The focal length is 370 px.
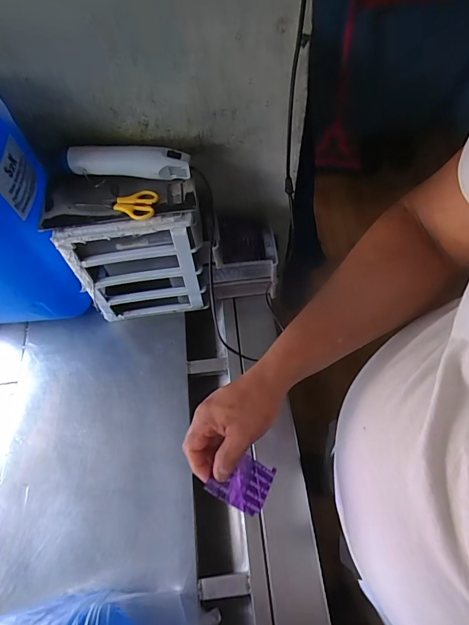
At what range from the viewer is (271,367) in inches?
14.30

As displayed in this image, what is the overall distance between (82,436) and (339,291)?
1.756ft

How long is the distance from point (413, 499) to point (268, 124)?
22.14 inches

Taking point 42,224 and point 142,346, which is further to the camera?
point 142,346

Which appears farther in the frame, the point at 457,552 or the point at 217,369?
the point at 217,369

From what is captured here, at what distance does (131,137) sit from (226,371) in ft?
1.445

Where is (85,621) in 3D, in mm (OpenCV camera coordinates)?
(-152, 316, 382)

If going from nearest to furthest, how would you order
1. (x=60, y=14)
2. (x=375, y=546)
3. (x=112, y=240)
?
(x=375, y=546)
(x=60, y=14)
(x=112, y=240)

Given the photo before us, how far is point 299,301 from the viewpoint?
120.0cm

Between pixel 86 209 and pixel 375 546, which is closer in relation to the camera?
pixel 375 546

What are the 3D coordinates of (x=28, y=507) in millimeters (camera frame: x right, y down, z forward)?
(-340, 323, 617)

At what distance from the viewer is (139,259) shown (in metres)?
0.629

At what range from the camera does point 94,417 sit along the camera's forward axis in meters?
0.679

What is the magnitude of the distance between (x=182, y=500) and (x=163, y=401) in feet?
0.546

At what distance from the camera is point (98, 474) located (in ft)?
2.075

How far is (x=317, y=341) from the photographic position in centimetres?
35.9

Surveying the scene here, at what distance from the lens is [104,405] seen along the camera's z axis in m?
0.687

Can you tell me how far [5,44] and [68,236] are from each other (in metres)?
0.238

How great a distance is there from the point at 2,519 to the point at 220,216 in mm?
663

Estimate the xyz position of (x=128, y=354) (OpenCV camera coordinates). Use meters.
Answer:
(-0.207, 0.082, 0.734)

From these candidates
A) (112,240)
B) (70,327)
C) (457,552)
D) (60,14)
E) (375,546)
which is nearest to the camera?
(457,552)

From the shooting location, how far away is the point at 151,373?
0.712 m

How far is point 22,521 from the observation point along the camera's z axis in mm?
609
